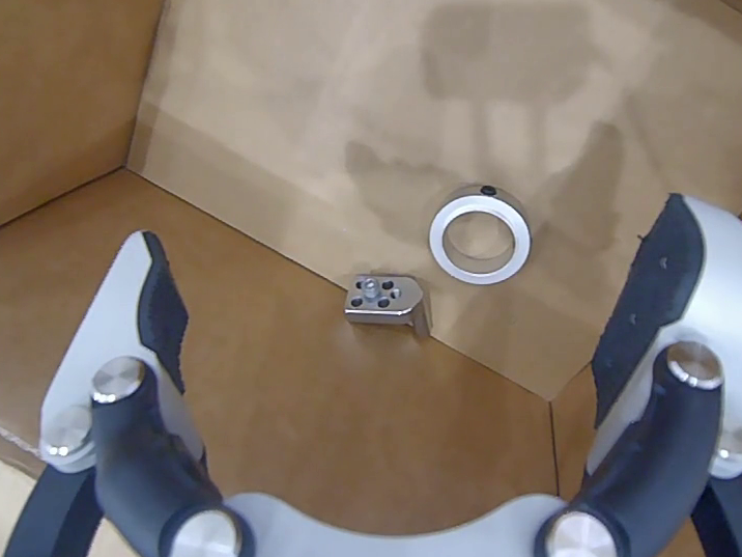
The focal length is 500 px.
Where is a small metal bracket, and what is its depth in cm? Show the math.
Position in the image: (376, 298)
Opposite edges: (347, 292), (427, 309)
Span in pixels = √((427 - 347)² + (309 - 292)²) = 82 px
Actual span ≈ 4.4 cm
Distance from the camera = focal length × actual span / span in pixels = 500 × 4.4 / 82 = 26.8 cm
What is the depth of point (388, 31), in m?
0.225
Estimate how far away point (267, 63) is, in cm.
24.3
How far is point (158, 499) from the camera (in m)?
0.063
